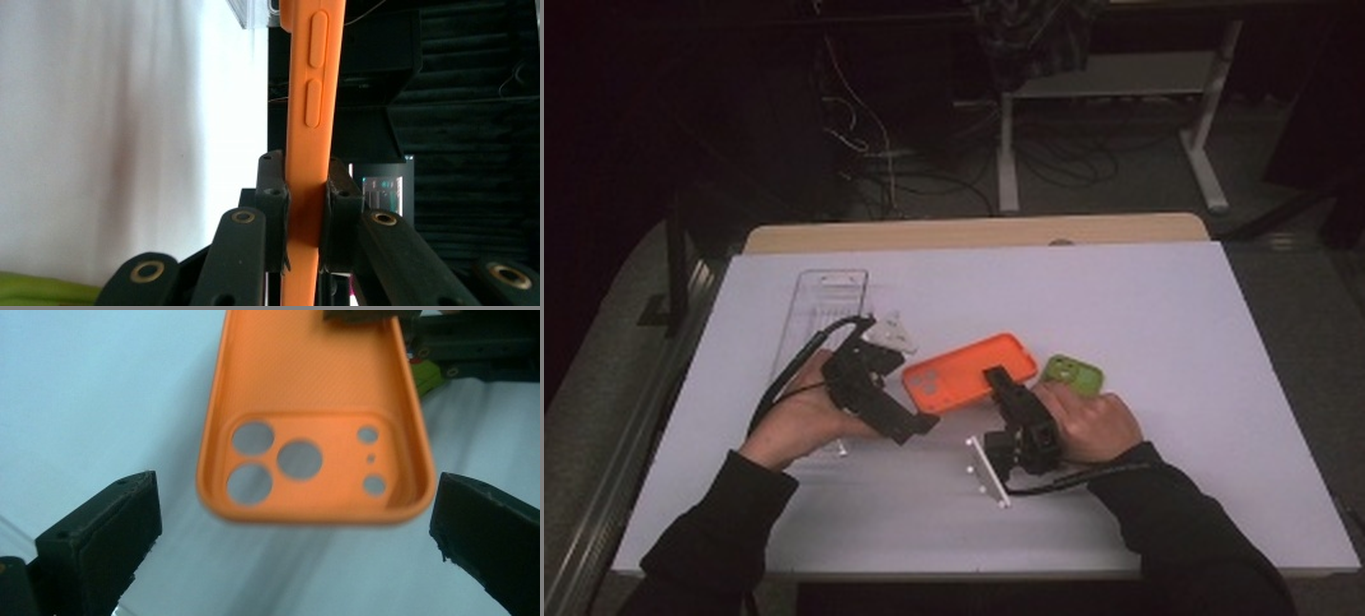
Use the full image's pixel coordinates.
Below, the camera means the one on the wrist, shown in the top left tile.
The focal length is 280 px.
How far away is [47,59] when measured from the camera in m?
0.092

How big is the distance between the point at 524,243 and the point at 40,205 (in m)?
3.240

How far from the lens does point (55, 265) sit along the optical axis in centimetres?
9.3

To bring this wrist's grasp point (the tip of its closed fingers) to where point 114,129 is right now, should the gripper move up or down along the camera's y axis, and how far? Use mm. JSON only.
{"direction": "up", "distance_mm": 19}

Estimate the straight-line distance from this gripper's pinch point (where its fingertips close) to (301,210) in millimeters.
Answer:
30

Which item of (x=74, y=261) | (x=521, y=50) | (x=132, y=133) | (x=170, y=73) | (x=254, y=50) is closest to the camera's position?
(x=74, y=261)

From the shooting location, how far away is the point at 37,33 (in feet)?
0.294

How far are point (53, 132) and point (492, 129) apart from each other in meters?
2.972

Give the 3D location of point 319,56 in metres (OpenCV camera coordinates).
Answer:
(0.013, -0.025, 0.070)

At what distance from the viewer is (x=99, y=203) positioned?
112mm

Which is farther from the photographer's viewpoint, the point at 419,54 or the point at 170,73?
the point at 419,54

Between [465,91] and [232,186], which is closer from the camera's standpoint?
[232,186]

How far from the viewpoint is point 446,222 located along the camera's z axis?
2.434 meters

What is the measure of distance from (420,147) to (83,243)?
8.906 feet

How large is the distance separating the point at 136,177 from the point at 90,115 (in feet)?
0.124

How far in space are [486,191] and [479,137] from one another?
478 mm

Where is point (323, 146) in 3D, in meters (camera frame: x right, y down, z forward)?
(0.015, -0.002, 0.078)

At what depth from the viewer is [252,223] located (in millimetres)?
67

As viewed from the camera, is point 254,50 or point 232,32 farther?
point 254,50

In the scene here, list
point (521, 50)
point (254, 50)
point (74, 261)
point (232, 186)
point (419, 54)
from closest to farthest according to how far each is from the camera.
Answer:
point (74, 261) → point (232, 186) → point (254, 50) → point (419, 54) → point (521, 50)

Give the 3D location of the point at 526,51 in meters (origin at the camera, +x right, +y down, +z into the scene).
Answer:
(2.095, -0.831, 2.239)

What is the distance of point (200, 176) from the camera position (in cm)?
20.2

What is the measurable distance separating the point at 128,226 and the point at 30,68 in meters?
0.074

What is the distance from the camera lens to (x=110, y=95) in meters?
0.119

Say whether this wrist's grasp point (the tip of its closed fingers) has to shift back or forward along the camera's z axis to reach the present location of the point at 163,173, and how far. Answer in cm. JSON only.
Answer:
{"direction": "forward", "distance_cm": 4.4}

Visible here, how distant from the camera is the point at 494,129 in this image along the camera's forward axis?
231.4 cm

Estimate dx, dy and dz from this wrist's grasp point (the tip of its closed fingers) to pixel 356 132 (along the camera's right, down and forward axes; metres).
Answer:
(0.468, -0.129, 1.406)
